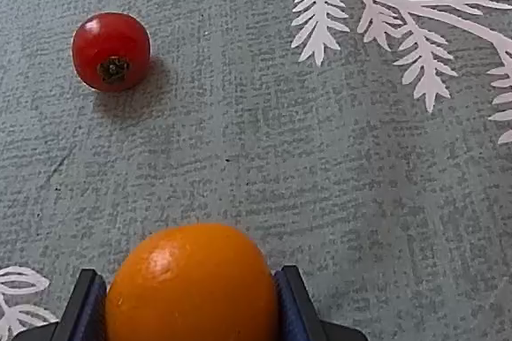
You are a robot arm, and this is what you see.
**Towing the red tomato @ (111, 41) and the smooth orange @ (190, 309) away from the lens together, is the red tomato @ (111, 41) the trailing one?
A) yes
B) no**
B

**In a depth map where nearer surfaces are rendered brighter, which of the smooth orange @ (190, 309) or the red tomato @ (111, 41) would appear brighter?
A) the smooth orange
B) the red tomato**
A

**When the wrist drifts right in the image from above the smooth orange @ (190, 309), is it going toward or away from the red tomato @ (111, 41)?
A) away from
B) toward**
A

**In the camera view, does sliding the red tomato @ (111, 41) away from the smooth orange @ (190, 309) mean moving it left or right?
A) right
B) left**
B

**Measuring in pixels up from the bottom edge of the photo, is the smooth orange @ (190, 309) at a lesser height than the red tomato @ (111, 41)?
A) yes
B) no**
A

